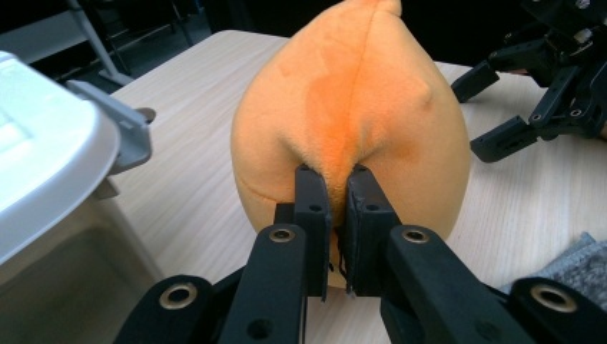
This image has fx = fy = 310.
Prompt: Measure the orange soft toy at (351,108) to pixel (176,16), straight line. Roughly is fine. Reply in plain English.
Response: The Euclidean distance from the orange soft toy at (351,108) to pixel (176,16) measures 102 in.

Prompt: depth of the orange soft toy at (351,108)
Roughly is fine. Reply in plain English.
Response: The orange soft toy at (351,108) appears at a camera distance of 4 in.

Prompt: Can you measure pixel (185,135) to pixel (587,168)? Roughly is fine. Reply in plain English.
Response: distance from pixel (185,135) to pixel (587,168) is roughly 14 in

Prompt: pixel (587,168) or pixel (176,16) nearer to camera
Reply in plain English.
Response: Comparing pixel (587,168) with pixel (176,16), the nearer to the camera is pixel (587,168).

